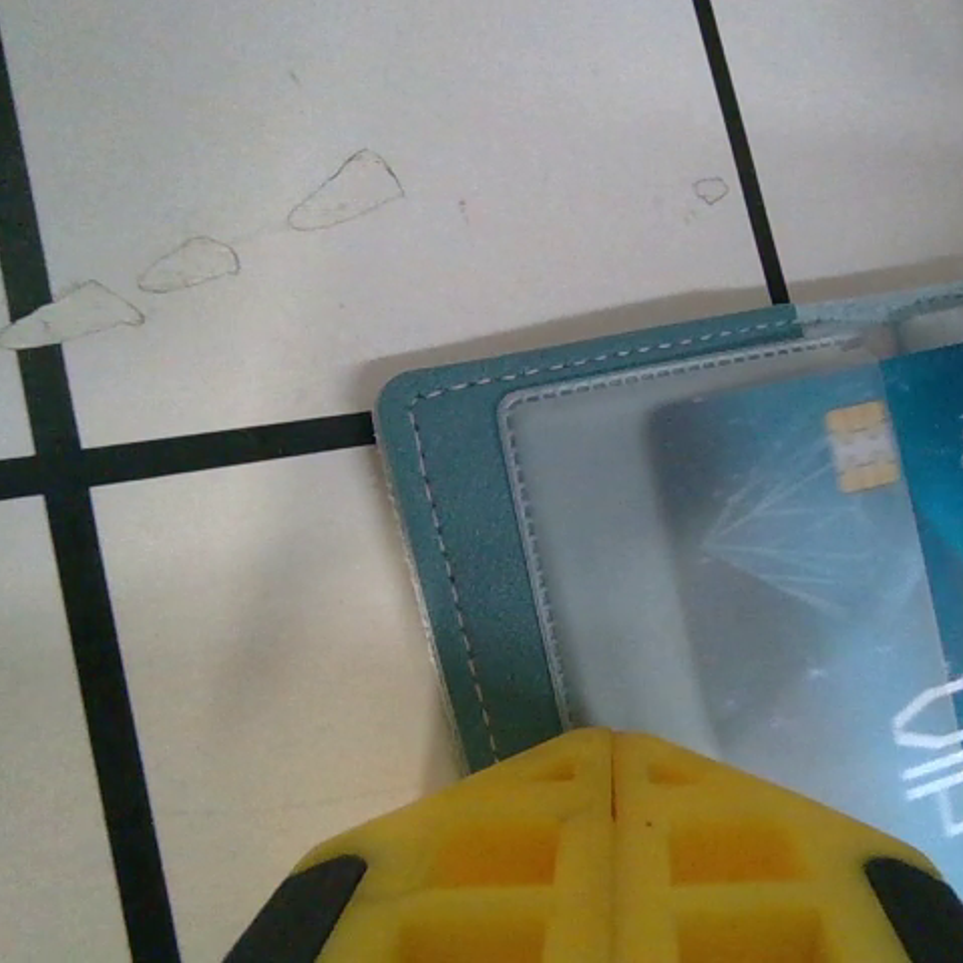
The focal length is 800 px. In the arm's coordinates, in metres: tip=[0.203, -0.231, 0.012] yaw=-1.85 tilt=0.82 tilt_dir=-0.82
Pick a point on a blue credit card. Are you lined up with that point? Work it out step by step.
Blue credit card: at (859, 640)
Going straight down, the gripper lands at: (582, 769)
Error right in the picture ≈ 0.032 m
Error up in the picture ≈ 0.015 m
Picture right, in the arm's axes = (cos(yaw), sin(yaw)) = (cos(-1.85), sin(-1.85)) = (-0.276, -0.961)
Picture up, in the arm's axes = (-sin(yaw), cos(yaw)) = (0.961, -0.276)
Move = error right × picture right + error up × picture up = 0.032 × (-0.276, -0.961) + 0.015 × (0.961, -0.276) = (0.006, -0.035) m
Target = tip + move = (0.203, -0.231) + (0.006, -0.035) = (0.209, -0.266) m
Distance to move = √(0.006² + (-0.035)²) = 0.036 m
Lined up (within 0.02 m)? 0.036 ≥ 0.02, so no
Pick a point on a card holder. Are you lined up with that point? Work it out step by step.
Card holder: at (453, 559)
Going straight down, the gripper lands at: (582, 769)
Error right in the picture ≈ -0.020 m
Error up in the picture ≈ 0.025 m
Picture right, in the arm's axes = (cos(yaw), sin(yaw)) = (cos(-1.85), sin(-1.85)) = (-0.276, -0.961)
Picture up, in the arm's axes = (-sin(yaw), cos(yaw)) = (0.961, -0.276)
Move = error right × picture right + error up × picture up = -0.020 × (-0.276, -0.961) + 0.025 × (0.961, -0.276) = (0.030, 0.012) m
Target = tip + move = (0.203, -0.231) + (0.030, 0.012) = (0.233, -0.219) m
Distance to move = √(0.030² + 0.012²) = 0.032 m
Lined up (within 0.02 m)? 0.032 ≥ 0.02, so no
